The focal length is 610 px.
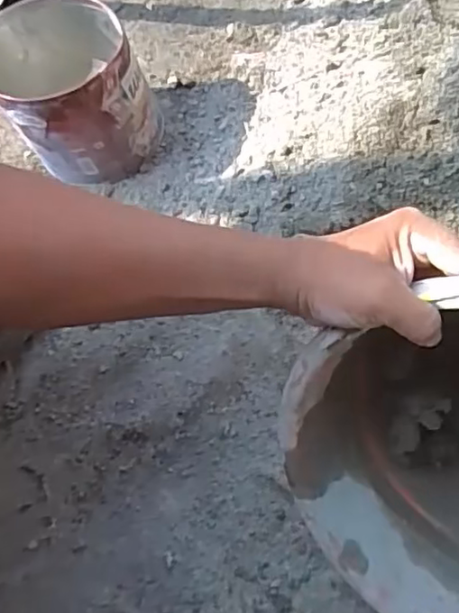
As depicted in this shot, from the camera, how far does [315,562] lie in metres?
0.564

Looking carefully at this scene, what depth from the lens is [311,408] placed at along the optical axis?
1.499 feet

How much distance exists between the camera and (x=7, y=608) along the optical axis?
0.608 m

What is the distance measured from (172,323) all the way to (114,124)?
0.726ft

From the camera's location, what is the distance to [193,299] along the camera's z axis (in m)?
0.365

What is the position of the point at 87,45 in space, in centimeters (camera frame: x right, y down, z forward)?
(-16.2, -30.7, 70.7)

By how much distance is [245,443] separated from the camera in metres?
0.611

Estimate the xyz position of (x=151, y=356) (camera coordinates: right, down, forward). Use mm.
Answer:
(-71, 43, 657)

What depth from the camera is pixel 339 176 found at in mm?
617

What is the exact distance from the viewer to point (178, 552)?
1.965 ft

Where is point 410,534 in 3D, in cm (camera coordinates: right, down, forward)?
(14.5, 17.2, 49.9)

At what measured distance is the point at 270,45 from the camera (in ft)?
2.468

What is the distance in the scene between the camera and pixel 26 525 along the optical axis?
632 mm

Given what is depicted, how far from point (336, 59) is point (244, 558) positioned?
0.526 metres

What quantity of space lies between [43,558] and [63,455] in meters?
0.083

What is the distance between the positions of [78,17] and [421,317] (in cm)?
55.0
